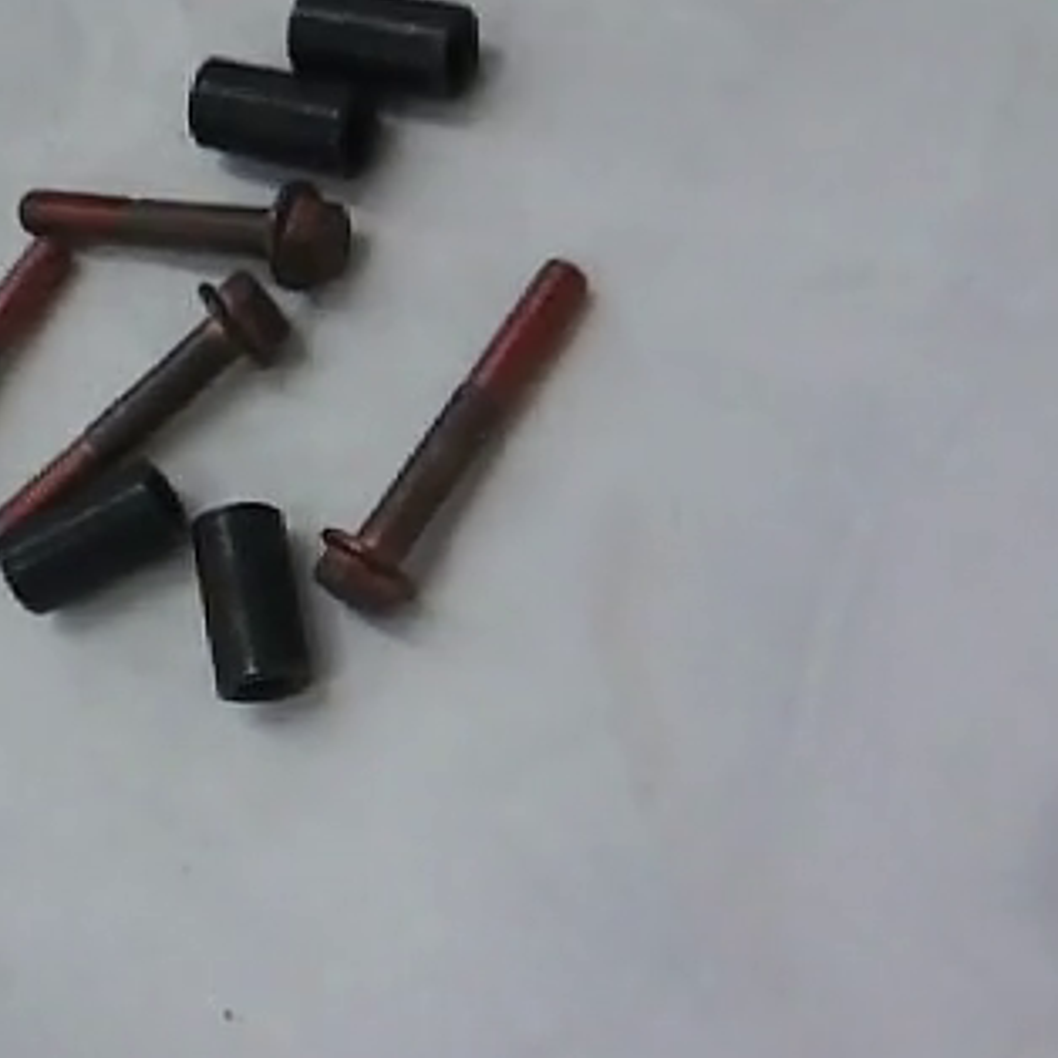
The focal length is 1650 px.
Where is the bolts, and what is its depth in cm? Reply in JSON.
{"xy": [446, 439], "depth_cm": 29.9}
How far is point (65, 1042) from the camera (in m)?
0.310
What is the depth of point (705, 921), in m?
0.273
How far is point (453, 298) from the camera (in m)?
0.312
